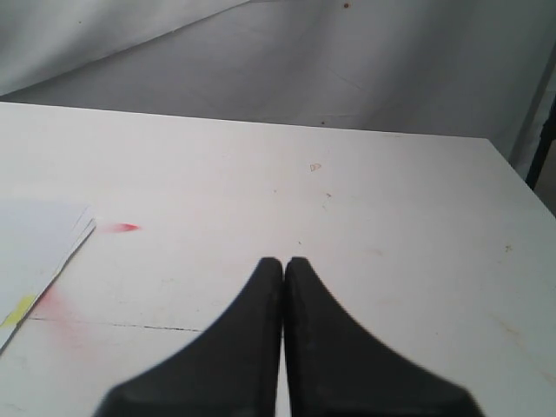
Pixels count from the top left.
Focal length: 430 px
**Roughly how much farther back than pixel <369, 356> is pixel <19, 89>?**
Around 85.0 centimetres, I think.

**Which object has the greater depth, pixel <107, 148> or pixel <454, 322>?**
Pixel <107, 148> is further away.

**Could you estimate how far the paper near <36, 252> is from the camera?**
It's roughly 38.9 centimetres from the lens.

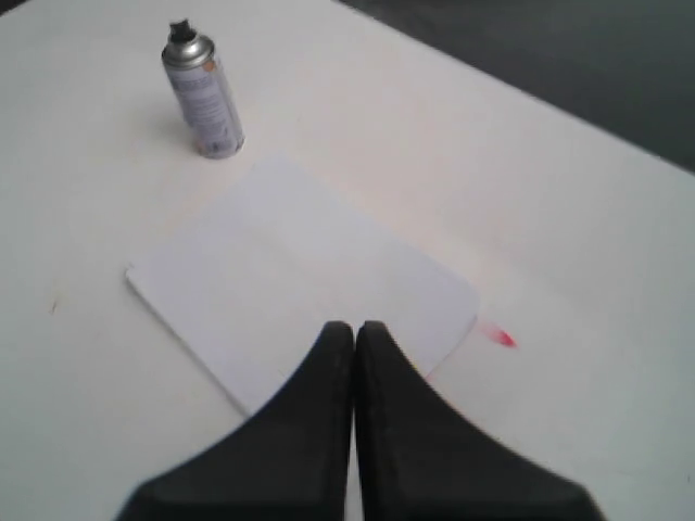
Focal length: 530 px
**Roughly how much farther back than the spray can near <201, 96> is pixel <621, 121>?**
Around 30.6 centimetres, I think.

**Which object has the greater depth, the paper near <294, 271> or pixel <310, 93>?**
Pixel <310, 93> is further away.

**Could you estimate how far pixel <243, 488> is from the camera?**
It's roughly 5.5 centimetres from the lens.

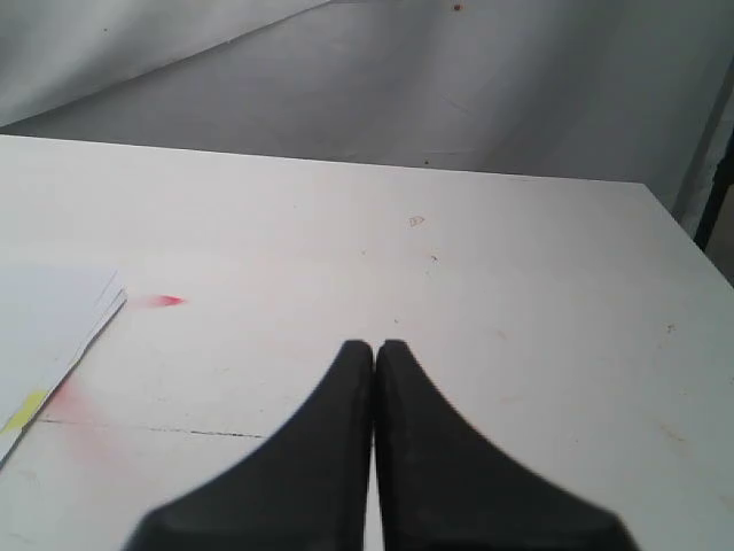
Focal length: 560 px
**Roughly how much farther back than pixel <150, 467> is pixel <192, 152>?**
Around 37.2 centimetres, I think.

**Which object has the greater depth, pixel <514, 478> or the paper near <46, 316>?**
The paper near <46, 316> is further away.

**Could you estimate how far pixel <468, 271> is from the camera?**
It's roughly 49.7 centimetres from the lens.

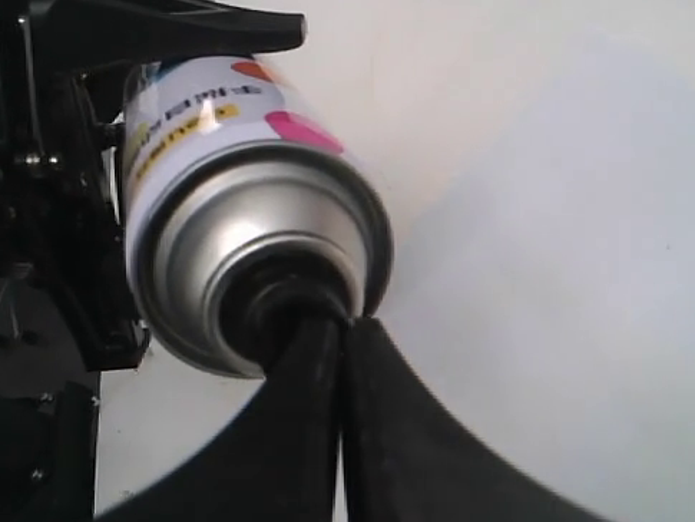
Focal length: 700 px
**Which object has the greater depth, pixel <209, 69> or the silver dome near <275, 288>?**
Pixel <209, 69> is further away.

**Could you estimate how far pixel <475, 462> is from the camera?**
It's roughly 7.5 centimetres from the lens.

